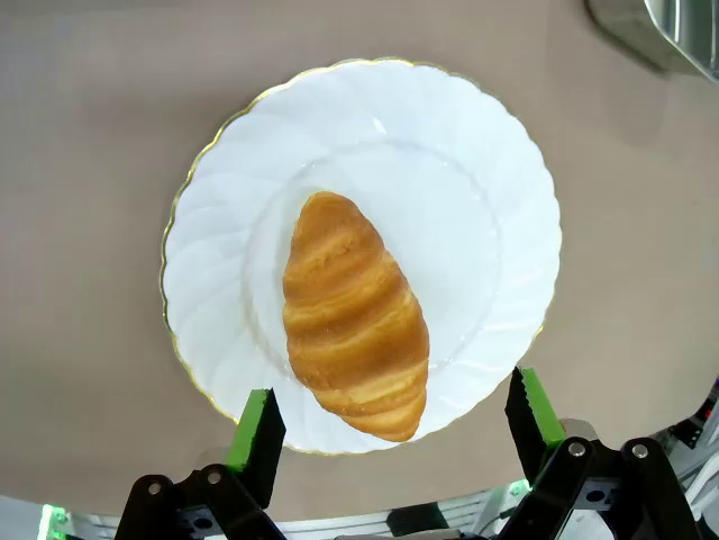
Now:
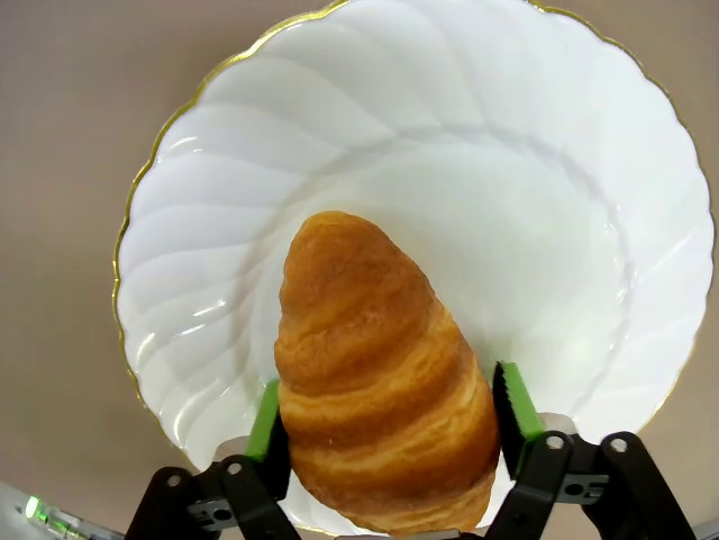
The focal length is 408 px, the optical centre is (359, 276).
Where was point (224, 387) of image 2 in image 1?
[237, 336]
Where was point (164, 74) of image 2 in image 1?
[184, 126]
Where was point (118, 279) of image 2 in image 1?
[164, 260]
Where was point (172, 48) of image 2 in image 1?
[188, 109]
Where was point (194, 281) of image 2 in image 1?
[216, 257]
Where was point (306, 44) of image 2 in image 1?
[278, 105]
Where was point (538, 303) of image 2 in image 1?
[435, 246]
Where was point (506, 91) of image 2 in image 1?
[392, 119]
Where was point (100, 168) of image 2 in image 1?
[139, 191]
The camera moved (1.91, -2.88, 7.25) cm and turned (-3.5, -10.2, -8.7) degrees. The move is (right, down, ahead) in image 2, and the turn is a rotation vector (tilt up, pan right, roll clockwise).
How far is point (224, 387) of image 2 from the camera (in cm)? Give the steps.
Same point in image 1: (237, 336)
Lens distortion: too large to triangulate
Estimated depth ≈ 13.4 cm
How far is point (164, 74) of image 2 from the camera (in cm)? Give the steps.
Same point in image 1: (184, 126)
Lens distortion: too large to triangulate
Estimated depth ≈ 10.0 cm
